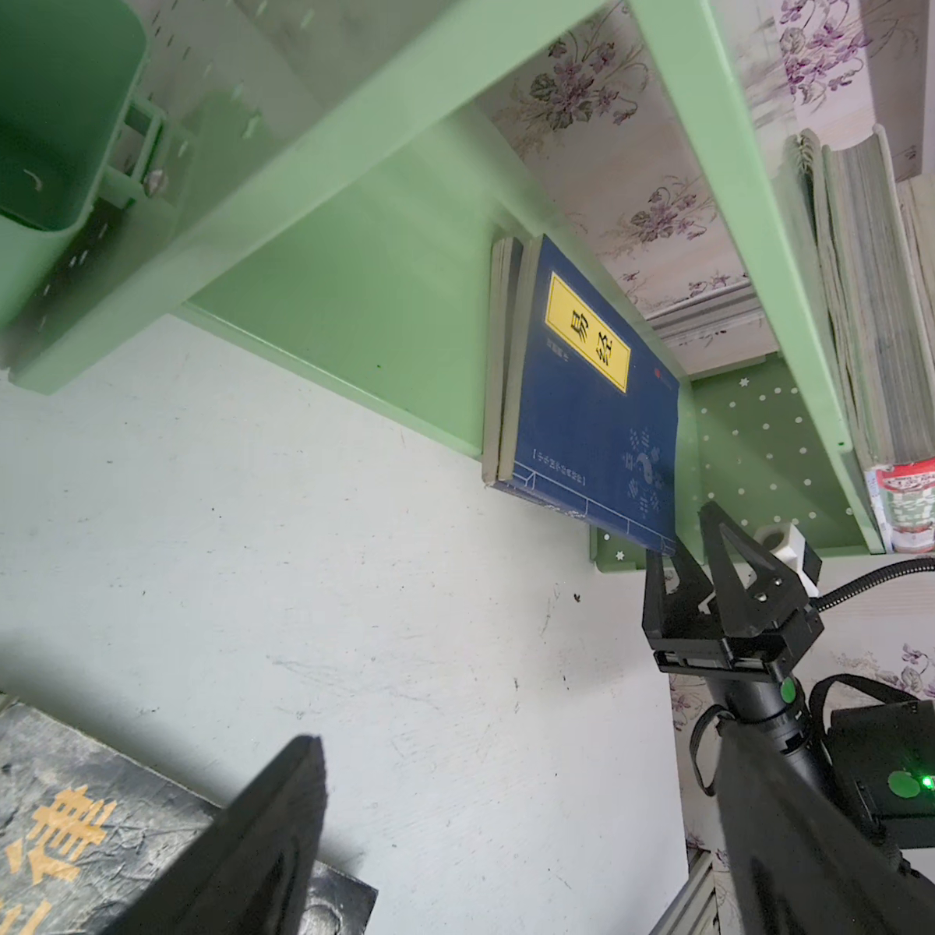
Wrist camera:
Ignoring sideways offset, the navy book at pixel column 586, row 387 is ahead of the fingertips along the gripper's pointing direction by 23 cm.
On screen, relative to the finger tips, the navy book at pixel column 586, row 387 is higher.
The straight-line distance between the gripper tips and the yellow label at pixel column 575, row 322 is 25 cm.
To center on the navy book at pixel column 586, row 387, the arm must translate right.
